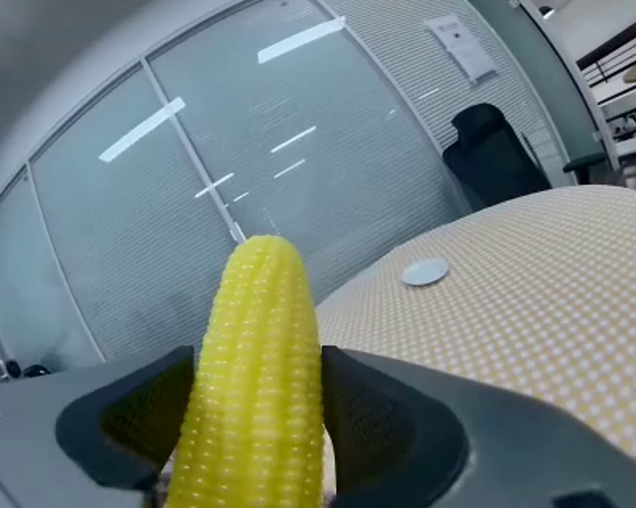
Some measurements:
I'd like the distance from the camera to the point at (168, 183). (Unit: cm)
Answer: It's roughly 97.7 cm from the lens.
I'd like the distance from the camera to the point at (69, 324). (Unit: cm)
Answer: It's roughly 92.9 cm from the lens.
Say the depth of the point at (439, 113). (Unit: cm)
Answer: I'd say 114.4 cm.
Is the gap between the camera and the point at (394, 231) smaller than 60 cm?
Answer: no
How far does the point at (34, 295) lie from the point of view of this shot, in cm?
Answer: Roughly 87.0 cm from the viewpoint.
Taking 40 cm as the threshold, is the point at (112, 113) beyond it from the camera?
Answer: yes
